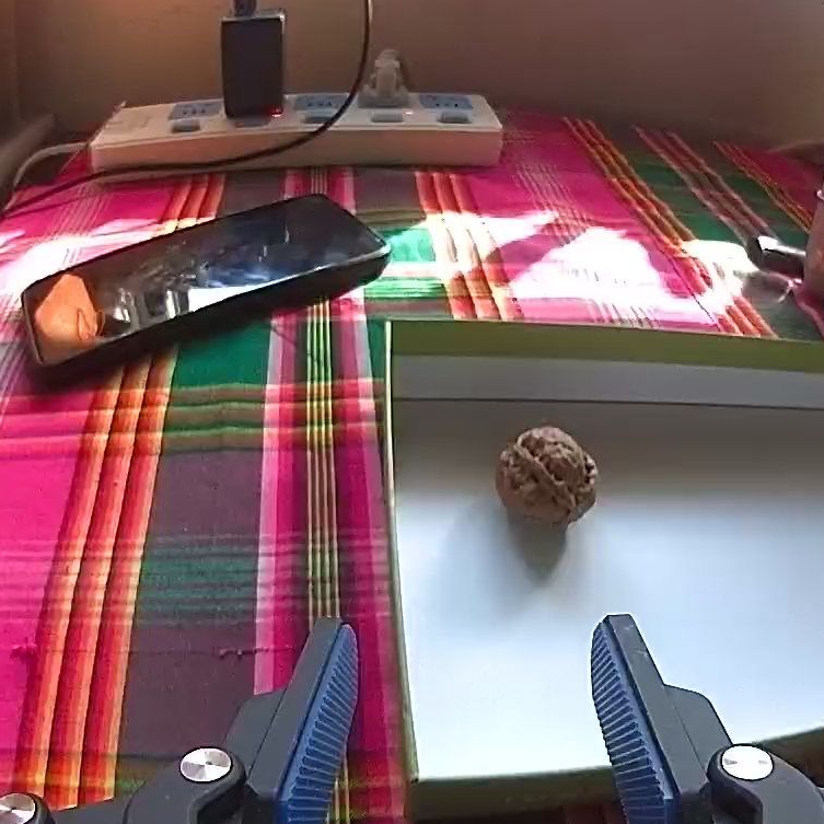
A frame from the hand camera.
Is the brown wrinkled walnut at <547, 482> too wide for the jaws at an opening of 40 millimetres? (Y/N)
N.
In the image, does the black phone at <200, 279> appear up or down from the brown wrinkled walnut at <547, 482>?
up
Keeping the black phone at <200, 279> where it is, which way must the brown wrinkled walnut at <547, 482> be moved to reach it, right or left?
left
